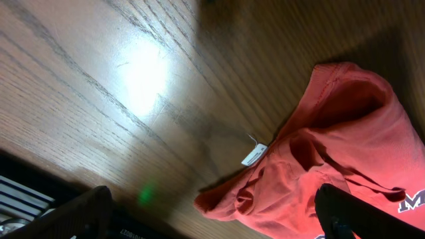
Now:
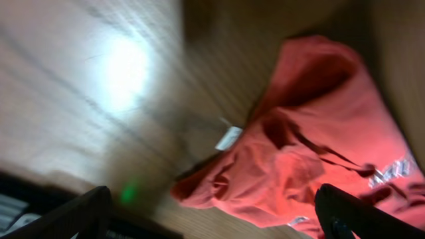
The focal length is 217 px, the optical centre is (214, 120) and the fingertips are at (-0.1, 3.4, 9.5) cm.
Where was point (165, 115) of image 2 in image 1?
[190, 120]
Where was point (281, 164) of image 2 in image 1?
[306, 182]
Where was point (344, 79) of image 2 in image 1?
[375, 108]
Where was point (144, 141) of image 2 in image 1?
[167, 145]
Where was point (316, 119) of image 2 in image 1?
[344, 143]
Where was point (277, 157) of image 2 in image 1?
[302, 175]
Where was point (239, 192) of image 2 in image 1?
[262, 208]
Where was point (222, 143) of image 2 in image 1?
[248, 159]
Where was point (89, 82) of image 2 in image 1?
[120, 87]
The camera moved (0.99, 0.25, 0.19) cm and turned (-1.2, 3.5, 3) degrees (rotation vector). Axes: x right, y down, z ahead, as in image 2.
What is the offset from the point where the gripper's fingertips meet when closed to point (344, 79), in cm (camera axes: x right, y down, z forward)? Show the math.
In image 1: (375, 108)
Lens distortion: too large to triangulate
Depth ≈ 16.4 cm
Right of the camera ≈ 10.0 cm
Down from the camera ≈ -3.1 cm
Offset = (right, down, depth) − fingertips = (10.0, -3.1, 16.4) − (-0.1, 3.4, 9.5) = (10.1, -6.5, 6.9) cm
Between the fingers? no
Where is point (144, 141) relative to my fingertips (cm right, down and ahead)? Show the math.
In image 1: (167, 145)
Lens distortion: small, but there's too little parallax to triangulate reliably
Depth ≈ 20.5 cm
Right of the camera = (x − centre x) × depth ÷ focal length = (144 − 214) × 20.5 ÷ 217 = -6.6 cm
Down from the camera = (y − centre y) × depth ÷ focal length = (141 − 120) × 20.5 ÷ 217 = 2.0 cm
Offset = (right, down, depth) − fingertips = (-6.6, 2.0, 20.5) − (-0.1, 3.4, 9.5) = (-6.5, -1.4, 11.0) cm
Between the fingers? no
